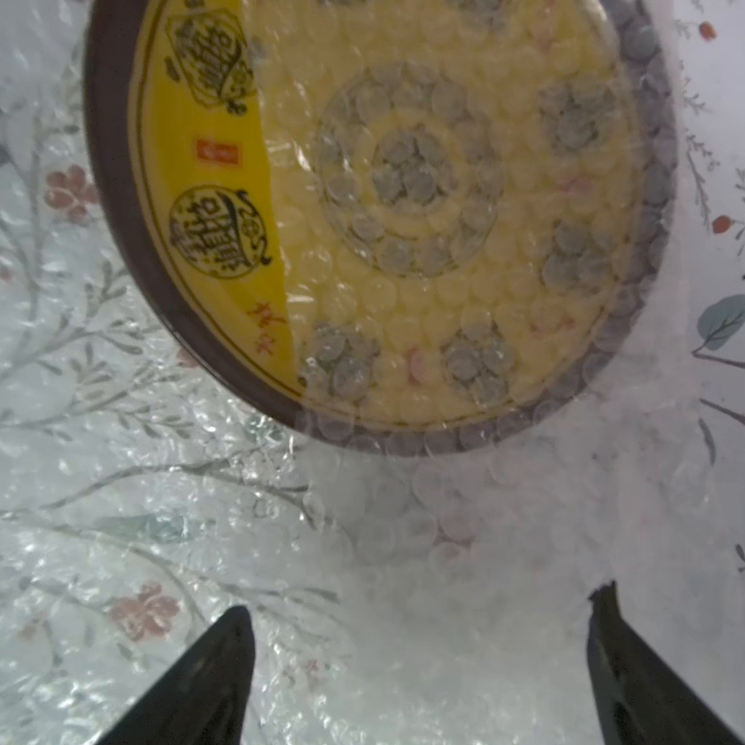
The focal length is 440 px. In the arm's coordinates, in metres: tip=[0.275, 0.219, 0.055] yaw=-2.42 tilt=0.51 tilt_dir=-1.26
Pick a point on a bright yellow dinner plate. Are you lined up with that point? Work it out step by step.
Bright yellow dinner plate: at (376, 204)
Spot straight below the gripper: (394, 560)
Gap right in the image ≈ -0.008 m
Gap up in the image ≈ 0.100 m
Image right, in the arm's axes = (cos(yaw), sin(yaw)) = (cos(-2.42), sin(-2.42)) = (-0.751, -0.661)
Image up, in the arm's axes = (-sin(yaw), cos(yaw)) = (0.661, -0.751)
Move = gap right · image right + gap up · image up = -0.008 · (-0.751, -0.661) + 0.100 · (0.661, -0.751) = (0.072, -0.070) m
Goal = tip + move = (0.275, 0.219) + (0.072, -0.070) = (0.347, 0.149) m
Length of the move = √(0.072² + (-0.070)²) = 0.100 m
Lined up (within 0.02 m)? 0.100 ≥ 0.02, so no
